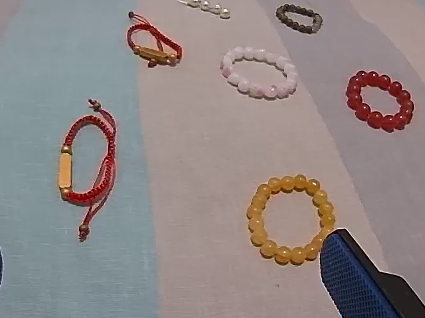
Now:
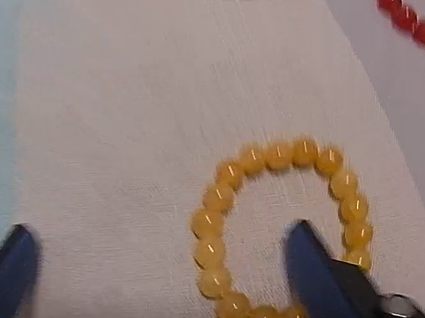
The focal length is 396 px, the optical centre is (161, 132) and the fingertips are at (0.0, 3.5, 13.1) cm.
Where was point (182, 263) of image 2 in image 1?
[242, 229]
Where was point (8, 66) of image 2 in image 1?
[136, 131]
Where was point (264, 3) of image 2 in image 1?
[279, 102]
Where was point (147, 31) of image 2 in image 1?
[216, 118]
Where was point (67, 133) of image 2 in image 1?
[178, 169]
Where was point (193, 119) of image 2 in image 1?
[244, 165]
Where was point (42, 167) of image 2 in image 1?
[165, 185]
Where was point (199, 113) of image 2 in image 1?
[246, 162]
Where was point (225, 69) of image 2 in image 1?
[259, 140]
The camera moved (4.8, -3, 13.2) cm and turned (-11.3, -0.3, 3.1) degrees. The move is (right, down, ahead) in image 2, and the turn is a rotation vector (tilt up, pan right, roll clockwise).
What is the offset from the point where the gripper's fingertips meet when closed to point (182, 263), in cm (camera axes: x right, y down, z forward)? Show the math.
Same point in image 1: (242, 229)
Lens distortion: small
Without the rotation = (242, 229) rotated by (11.3, 0.3, -3.1) degrees = (245, 145)
Disparity in y = 145 - 263 = -118 px
Pixels from centre = 145 - 132 = 13 px
Depth = (focal length * move down - pixels from centre * move ahead) / disparity = (396 * (-3) - 13 * 13.2) / (-118) = (-1188 - 171.6) / (-118) = -1359.6 / (-118) = 11.5 cm
Right of the camera ≈ 0.6 cm
Down from the camera ≈ 4.0 cm
From the fingertips = (right, down, depth) - fingertips = (0.6, 4.0, 11.5) - (0.0, 3.5, 13.1) = (0.6, 0.5, -1.6) cm
Between the fingers? yes
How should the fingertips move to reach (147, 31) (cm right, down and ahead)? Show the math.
Same point in image 1: (216, 118)
Lens distortion: small
Without the rotation = (216, 118) rotated by (11.3, 0.3, -3.1) degrees = (217, 35)
Disparity in x = 217 - 147 = 70 px
Pixels from centre = 217 - 161 = 56 px
Depth = (focal length * move right - pixels from centre * move ahead) / disparity = (396 * 4.8 - 56 * 13.2) / 70 = (1900.8 - 739.2) / 70 = 1161.6 / 70 = 16.6 cm
Right of the camera = (x - centre x) * depth / focal length = (147 - 161) * 16.6 / 396 = -0.6 cm
Down from the camera = (y - centre y) * depth / focal length = (31 - 132) * 16.6 / 396 = -4.2 cm
From the fingertips = (right, down, depth) - fingertips = (-0.6, -4.2, 16.6) - (0.0, 3.5, 13.1) = (-0.6, -7.7, 3.5) cm
Between the fingers? no
